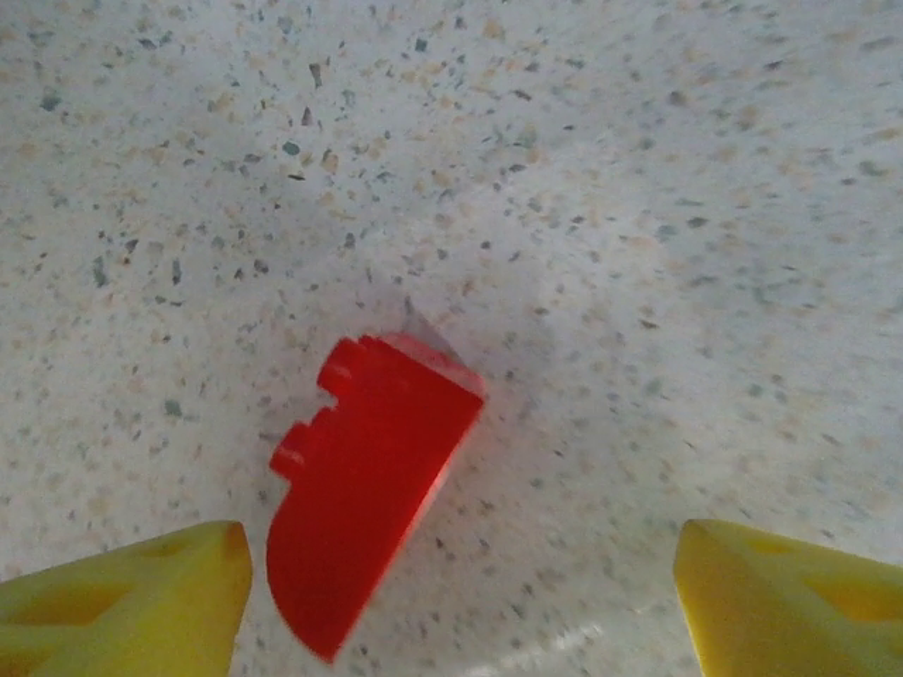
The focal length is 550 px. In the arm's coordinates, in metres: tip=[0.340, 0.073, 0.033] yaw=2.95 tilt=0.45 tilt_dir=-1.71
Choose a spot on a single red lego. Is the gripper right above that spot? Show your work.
Single red lego: at (370, 487)
Spot straight below the gripper: (464, 511)
Offset right in the image ≈ -0.014 m
Offset up in the image ≈ 0.014 m
Image right, in the arm's axes = (cos(yaw), sin(yaw)) = (cos(2.95), sin(2.95)) = (-0.982, 0.190)
Image up, in the arm's axes = (-sin(yaw), cos(yaw)) = (-0.190, -0.982)
Move = offset right × image right + offset up × image up = -0.014 × (-0.982, 0.190) + 0.014 × (-0.190, -0.982) = (0.011, -0.016) m
Target = tip + move = (0.340, 0.073) + (0.011, -0.016) = (0.351, 0.057) m
Length of the move = √(0.011² + (-0.016)²) = 0.019 m
Lined up (within 0.02 m)? 0.019 < 0.02, so yes
